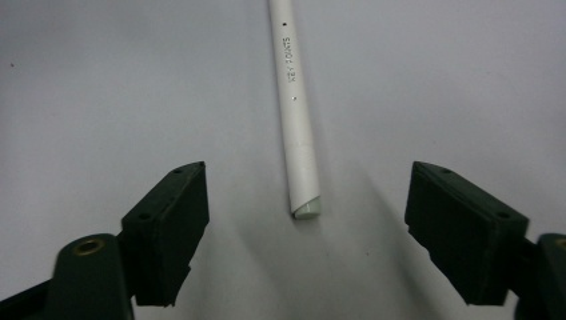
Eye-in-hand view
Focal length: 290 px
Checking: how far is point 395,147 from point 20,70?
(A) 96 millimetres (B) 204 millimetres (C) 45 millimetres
B
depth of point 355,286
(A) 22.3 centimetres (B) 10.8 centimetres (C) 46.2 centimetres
B
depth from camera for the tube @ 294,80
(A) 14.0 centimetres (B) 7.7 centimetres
A
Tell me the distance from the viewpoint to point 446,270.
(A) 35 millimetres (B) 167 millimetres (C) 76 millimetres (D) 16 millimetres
C
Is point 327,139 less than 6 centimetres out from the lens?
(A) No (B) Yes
A
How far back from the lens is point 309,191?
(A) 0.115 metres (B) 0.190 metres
A
